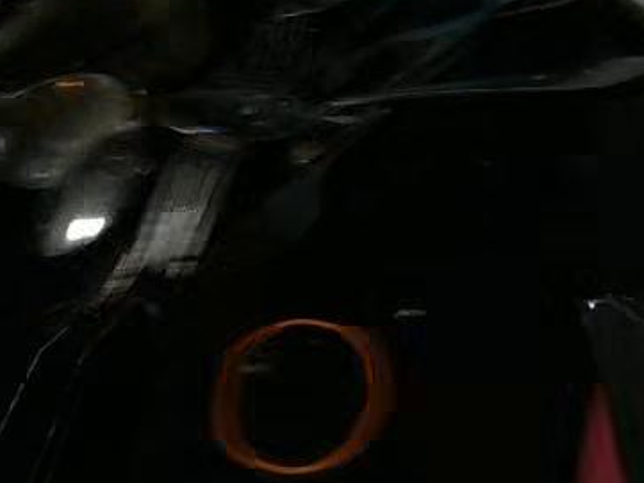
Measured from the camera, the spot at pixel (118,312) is 0.092 m away.
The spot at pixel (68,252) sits 0.284 m from the camera.
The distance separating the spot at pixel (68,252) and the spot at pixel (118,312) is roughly 0.206 m.
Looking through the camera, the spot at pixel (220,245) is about 0.263 m away.
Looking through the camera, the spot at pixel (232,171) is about 0.286 m away.
